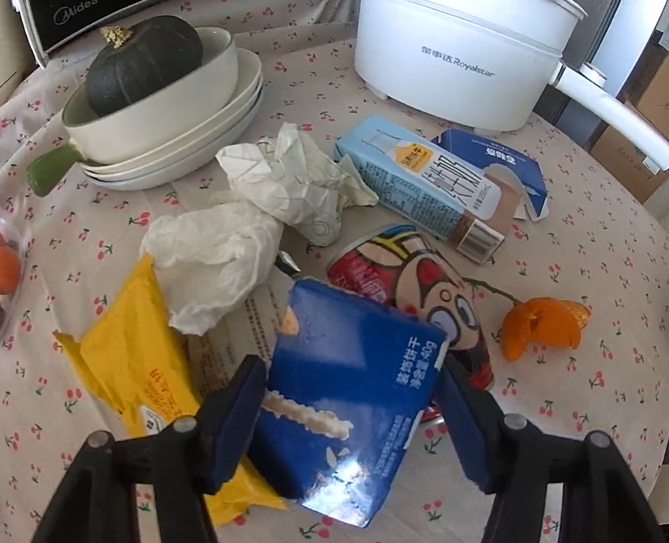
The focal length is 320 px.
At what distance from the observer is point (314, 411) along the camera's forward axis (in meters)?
0.102

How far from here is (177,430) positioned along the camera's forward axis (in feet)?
0.224

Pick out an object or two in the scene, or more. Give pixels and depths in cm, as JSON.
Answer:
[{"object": "round table", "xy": [593, 247], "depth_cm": 21.4}, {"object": "white Royalstar electric pot", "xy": [454, 52], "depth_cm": 20.2}, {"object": "red cartoon drink can", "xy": [429, 288], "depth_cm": 12.7}, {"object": "blue biscuit box", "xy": [341, 411], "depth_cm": 9.9}]

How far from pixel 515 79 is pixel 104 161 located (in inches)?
13.39

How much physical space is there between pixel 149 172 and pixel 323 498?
0.694 ft

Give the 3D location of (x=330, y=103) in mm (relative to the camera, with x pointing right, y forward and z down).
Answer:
(-6, 273, -161)

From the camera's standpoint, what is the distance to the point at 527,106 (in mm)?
253

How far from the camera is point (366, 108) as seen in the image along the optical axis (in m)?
0.274

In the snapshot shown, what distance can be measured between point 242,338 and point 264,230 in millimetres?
53

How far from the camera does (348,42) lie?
341 millimetres

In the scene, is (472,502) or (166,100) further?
(166,100)

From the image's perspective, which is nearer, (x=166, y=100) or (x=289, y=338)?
(x=289, y=338)

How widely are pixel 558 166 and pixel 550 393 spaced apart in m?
0.261

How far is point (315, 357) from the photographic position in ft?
0.336

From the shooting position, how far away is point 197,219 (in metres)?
0.141

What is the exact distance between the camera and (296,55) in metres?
0.309

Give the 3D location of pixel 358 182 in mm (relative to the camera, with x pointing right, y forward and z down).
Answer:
(14, 185, -53)

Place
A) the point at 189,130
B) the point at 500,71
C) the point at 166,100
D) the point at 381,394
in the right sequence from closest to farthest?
the point at 381,394 < the point at 166,100 < the point at 189,130 < the point at 500,71
